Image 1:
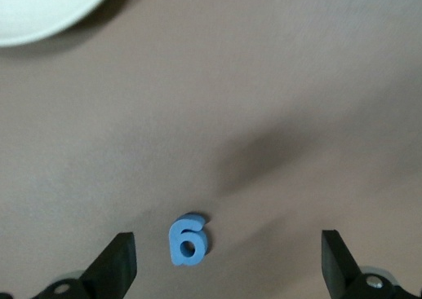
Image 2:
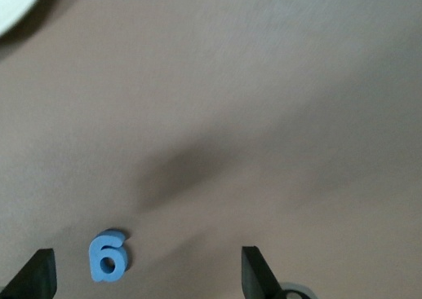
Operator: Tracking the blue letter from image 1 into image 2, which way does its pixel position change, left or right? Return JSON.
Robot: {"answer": "left"}
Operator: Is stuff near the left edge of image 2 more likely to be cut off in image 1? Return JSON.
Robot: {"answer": "no"}
